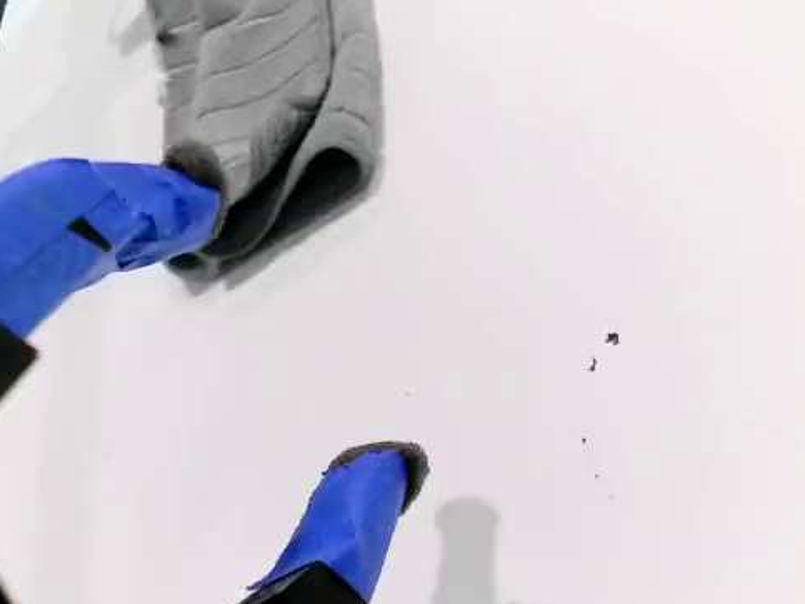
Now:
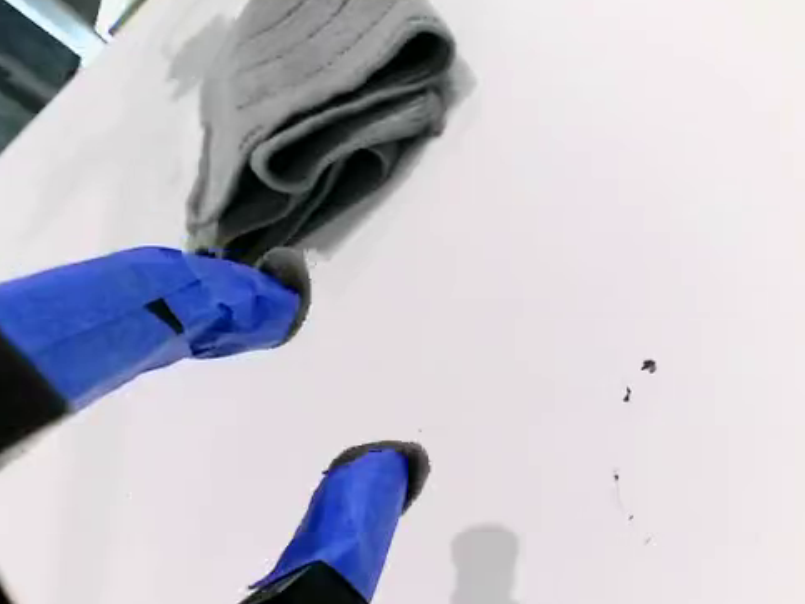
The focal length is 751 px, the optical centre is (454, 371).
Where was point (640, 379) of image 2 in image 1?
[605, 350]
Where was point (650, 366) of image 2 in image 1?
[614, 339]
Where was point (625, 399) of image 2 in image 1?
[591, 369]
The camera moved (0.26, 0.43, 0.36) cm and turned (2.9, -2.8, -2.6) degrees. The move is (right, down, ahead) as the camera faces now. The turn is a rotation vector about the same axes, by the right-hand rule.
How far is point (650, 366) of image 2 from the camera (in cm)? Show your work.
Same point in image 1: (614, 339)
Lens distortion: small
With the camera's turn undone = (614, 339) rotated by (-2.9, 2.8, 2.6) degrees = (653, 385)
Parallax in y = 385 - 366 = 19 px
Pixels from centre = 385 - 371 = 14 px
Depth = (focal length · move down - pixels from centre · move ahead) / parallax = (751 · 0.43 - 14 · 0.36) / 19 = (322.93 - 5.04) / 19 = 317.89 / 19 = 16.7 cm
